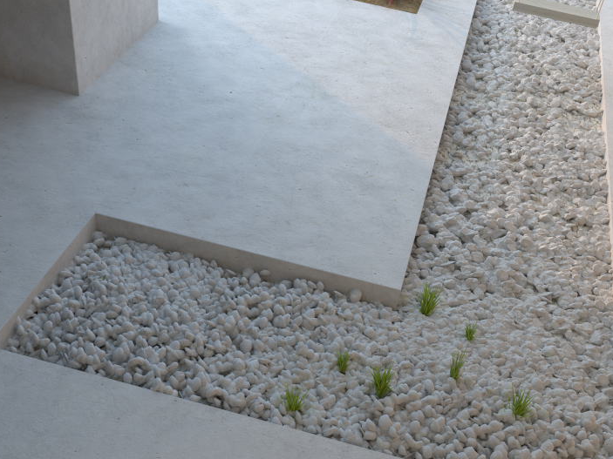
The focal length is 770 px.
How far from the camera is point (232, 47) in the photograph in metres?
4.24

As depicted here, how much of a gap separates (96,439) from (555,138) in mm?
2849

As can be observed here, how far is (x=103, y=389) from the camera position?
236cm

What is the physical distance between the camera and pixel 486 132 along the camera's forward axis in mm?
4031

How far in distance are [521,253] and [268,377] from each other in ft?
4.18

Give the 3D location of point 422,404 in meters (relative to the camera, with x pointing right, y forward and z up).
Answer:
(0.38, 2.46, -0.57)

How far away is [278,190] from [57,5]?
122cm

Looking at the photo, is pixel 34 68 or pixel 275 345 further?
pixel 34 68

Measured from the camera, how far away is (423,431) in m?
2.39

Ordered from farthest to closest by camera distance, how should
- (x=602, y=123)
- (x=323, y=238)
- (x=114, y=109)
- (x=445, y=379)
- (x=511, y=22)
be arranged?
(x=511, y=22) → (x=602, y=123) → (x=114, y=109) → (x=323, y=238) → (x=445, y=379)

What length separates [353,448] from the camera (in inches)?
89.8

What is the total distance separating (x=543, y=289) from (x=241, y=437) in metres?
1.44

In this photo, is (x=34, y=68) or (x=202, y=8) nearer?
(x=34, y=68)

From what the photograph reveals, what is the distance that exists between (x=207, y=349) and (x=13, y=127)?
4.86 ft

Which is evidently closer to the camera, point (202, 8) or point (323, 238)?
point (323, 238)

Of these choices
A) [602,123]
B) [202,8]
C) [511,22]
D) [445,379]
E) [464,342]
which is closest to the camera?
[445,379]

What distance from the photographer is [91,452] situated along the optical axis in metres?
2.17

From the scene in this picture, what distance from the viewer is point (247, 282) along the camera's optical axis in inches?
113

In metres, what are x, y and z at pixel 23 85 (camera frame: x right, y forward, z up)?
(-1.29, 3.67, 0.65)

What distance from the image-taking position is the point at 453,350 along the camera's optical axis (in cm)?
268

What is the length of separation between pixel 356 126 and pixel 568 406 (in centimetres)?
173

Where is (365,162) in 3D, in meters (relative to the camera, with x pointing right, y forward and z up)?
(0.26, 3.49, 0.29)

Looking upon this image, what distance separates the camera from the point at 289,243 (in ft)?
9.72
